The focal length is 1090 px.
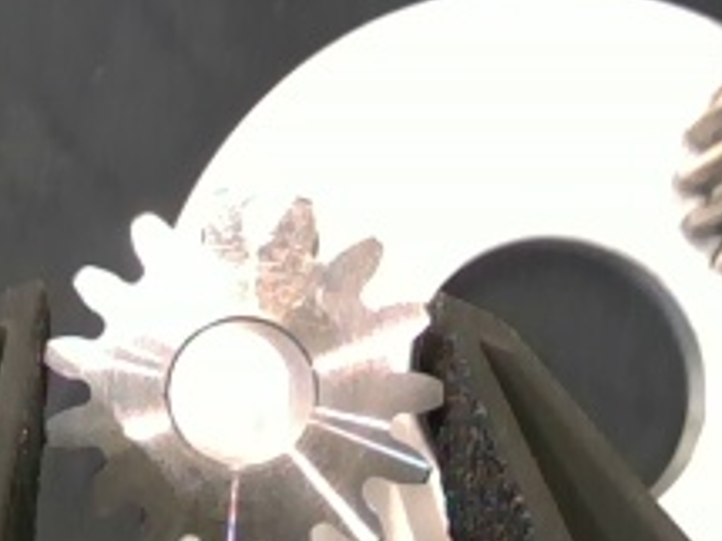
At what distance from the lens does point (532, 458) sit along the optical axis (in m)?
0.099

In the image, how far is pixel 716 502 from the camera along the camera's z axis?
192mm

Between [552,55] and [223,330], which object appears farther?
[552,55]

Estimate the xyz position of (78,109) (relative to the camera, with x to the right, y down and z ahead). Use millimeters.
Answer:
(-50, -29, 190)

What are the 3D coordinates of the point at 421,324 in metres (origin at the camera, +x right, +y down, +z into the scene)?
(0.006, 0.006, 0.116)

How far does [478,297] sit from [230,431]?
94mm

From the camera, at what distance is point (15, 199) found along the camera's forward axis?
0.607ft

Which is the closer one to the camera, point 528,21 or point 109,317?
point 109,317

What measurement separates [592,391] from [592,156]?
40mm

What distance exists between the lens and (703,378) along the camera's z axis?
19.7 cm

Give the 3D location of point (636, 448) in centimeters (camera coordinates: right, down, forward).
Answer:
(4.6, 3.1, 19.8)

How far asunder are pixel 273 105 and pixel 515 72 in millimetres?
42

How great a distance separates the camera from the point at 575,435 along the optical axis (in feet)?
0.339

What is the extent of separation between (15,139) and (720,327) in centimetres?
12.5

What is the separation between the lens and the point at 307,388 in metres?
0.112

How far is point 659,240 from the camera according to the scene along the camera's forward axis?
19.8 cm

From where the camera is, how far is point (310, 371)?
112 mm

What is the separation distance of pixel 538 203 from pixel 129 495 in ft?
0.353

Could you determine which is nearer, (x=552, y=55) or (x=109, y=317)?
(x=109, y=317)

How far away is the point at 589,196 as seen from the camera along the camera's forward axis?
0.645ft

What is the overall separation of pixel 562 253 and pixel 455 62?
0.038 metres
